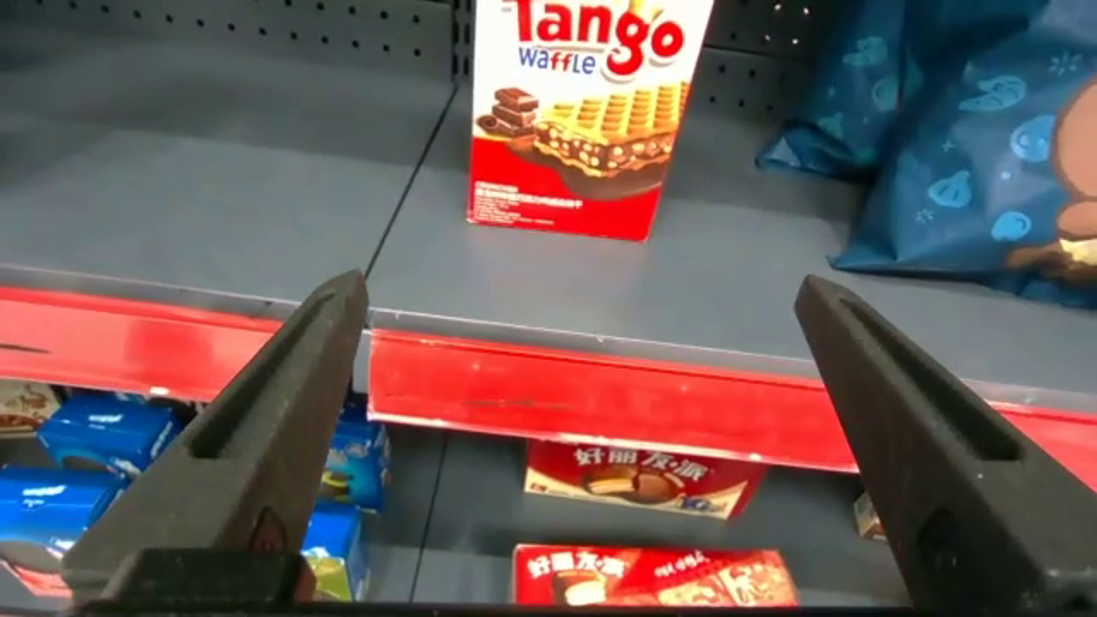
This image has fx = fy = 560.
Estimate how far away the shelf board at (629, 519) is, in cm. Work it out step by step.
True span ≈ 49.5 cm
Endpoints: (433, 518), (853, 521)
Span in the image = √((853 − 433)² + (521 − 518)²) = 420 px
Depth = focal length × true span ÷ span in the image = 560 × 49.5 ÷ 420 = 66.0 cm
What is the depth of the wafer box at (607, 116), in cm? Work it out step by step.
True span ≈ 10.2 cm
Endpoints: (474, 110), (681, 120)
Span in the image = √((681 − 474)² + (120 − 110)²) = 207 px
Depth = focal length × true span ÷ span in the image = 560 × 10.2 ÷ 207 = 27.6 cm
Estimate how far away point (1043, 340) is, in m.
0.279
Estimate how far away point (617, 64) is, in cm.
26.2
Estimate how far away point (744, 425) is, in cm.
24.9
